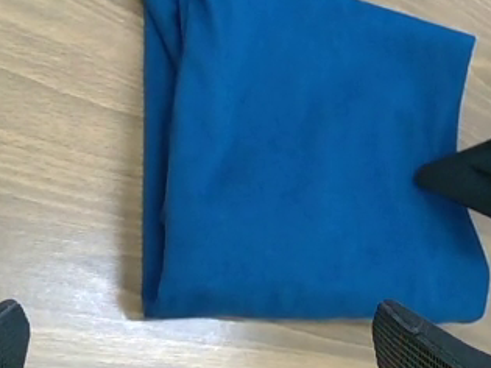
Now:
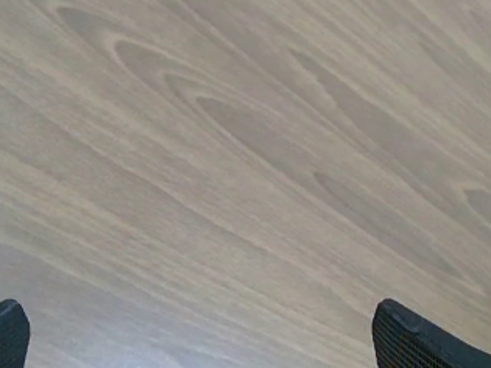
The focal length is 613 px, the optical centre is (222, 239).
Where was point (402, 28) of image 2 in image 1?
out of view
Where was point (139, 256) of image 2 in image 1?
[17, 162]
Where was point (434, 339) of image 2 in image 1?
on the gripper
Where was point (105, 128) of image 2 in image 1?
out of view
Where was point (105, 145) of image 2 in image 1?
out of view
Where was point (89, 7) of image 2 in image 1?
out of view
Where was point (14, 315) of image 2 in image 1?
on the gripper
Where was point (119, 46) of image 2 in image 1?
out of view
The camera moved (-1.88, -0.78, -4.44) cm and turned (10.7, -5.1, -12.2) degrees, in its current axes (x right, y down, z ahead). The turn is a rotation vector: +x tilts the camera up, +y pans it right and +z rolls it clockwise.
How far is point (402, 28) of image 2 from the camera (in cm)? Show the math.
Same point in image 1: out of view, so can't triangulate
Depth: about 48.4 cm
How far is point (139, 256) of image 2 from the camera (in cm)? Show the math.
Same point in image 1: (17, 162)
Lens distortion: small
With the camera's turn undone = (17, 162) rotated by (-10.7, 5.1, 12.2) degrees = (86, 242)
Disparity in x = 86 - 139 = -53 px
Pixels from centre = 86 - 222 = -136 px
Depth = (focal length * move right - pixels from centre * move ahead) / disparity = (613 * (-1.88) - (-136) * (-4.44)) / (-53) = (-1152.44 - 603.84) / (-53) = -1756.28 / (-53) = 33.1 cm
